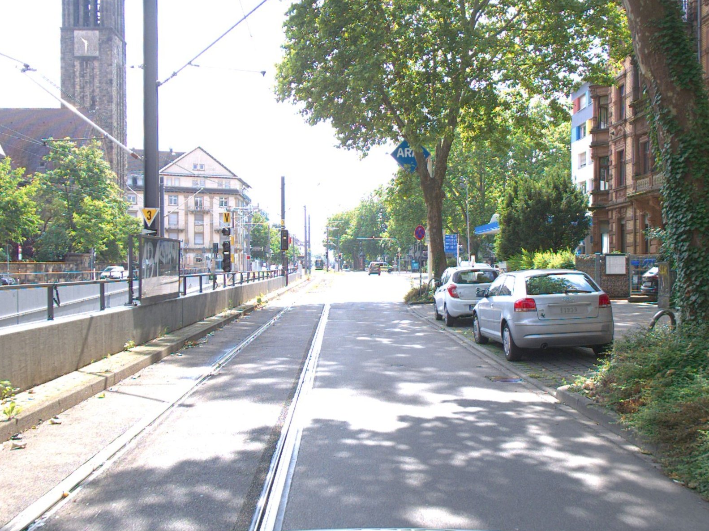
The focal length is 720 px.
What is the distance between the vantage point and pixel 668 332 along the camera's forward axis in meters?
7.86

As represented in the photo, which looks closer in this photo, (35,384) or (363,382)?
(35,384)

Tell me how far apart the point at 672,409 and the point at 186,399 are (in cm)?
520

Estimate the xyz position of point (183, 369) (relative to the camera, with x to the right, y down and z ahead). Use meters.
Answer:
(-2.56, 1.48, 10.87)

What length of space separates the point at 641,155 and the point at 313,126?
57.9 feet

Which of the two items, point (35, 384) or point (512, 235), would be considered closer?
point (35, 384)

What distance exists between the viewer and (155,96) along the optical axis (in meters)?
14.1

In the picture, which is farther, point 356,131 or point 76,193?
point 76,193

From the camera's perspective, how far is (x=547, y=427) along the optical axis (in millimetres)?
6874

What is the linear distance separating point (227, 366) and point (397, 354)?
306 cm

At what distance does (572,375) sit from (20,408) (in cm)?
690

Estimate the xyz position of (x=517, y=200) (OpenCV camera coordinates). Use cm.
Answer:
(933, -354, 4138)

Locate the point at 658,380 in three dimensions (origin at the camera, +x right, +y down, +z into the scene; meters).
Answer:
(2.90, 1.04, 6.86)

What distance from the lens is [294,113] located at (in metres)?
33.4

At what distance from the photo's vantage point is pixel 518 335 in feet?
37.9

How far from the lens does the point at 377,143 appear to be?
127 feet

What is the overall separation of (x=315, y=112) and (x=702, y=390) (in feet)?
83.1

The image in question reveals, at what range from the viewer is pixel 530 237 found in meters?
39.9

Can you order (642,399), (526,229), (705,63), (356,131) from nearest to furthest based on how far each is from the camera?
(642,399), (705,63), (356,131), (526,229)

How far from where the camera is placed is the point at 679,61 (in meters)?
7.87

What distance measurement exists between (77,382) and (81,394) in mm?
665

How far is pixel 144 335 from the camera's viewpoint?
42.0 feet

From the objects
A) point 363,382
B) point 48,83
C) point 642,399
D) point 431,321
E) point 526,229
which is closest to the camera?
point 642,399
